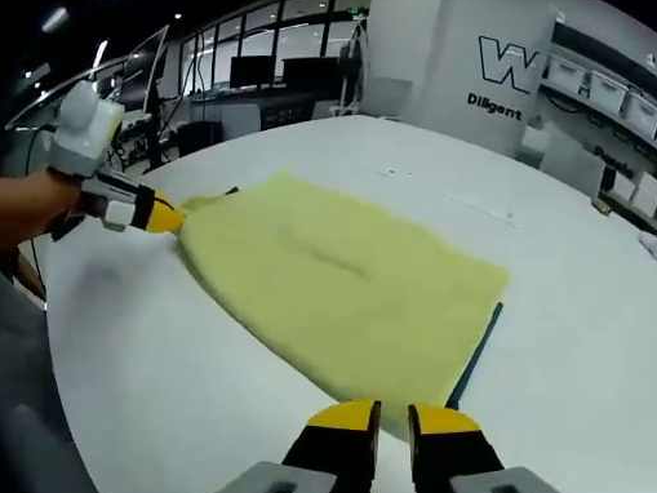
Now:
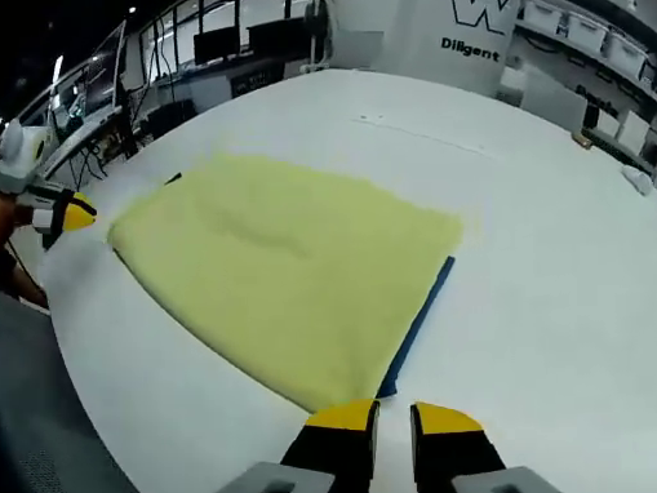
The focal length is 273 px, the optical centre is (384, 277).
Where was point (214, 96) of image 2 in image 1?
[244, 123]
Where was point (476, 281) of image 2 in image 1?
[504, 364]
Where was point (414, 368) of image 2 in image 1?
hidden
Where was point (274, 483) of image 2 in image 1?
on the gripper
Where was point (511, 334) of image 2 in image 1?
[535, 420]
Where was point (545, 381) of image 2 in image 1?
[563, 465]
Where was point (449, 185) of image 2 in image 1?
[479, 255]
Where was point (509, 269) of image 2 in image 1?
[535, 350]
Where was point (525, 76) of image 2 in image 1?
[546, 137]
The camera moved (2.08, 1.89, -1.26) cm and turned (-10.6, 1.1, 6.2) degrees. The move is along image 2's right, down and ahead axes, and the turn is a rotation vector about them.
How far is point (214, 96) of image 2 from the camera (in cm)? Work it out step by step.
Match in image 1: (244, 123)
Lens distortion: too large to triangulate
Depth by eye ~ 146.7 cm
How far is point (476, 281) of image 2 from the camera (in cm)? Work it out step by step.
Match in image 1: (504, 364)
Lens distortion: too large to triangulate
Depth by eye ~ 22.6 cm
